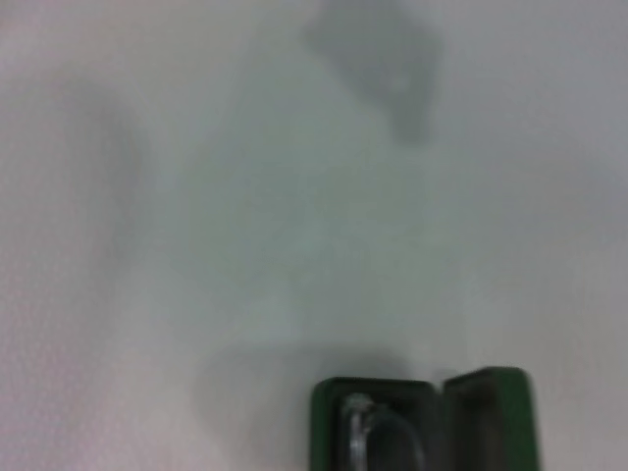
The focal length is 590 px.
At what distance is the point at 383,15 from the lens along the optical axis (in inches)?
15.71

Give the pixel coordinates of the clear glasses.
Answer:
(378, 437)

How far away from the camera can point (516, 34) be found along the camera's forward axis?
0.462m

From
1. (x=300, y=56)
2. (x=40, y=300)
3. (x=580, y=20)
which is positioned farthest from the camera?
(x=580, y=20)

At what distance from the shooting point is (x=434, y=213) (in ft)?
1.240

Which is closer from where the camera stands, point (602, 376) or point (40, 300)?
point (40, 300)

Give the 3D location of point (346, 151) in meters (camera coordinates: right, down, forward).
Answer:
(0.016, -0.052, 0.358)

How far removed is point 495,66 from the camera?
1.444 feet

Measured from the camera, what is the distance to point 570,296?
0.416 meters

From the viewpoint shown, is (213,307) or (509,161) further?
(509,161)

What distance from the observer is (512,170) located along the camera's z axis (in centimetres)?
42.2

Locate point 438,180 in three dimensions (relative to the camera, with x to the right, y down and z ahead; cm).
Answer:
(7.7, -3.7, 38.7)

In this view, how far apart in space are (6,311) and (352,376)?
0.553 feet

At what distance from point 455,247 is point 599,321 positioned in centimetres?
12.9

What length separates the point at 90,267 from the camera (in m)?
0.272

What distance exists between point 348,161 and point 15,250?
0.609 ft

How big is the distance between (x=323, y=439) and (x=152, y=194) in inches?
5.72

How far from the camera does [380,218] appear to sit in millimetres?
357
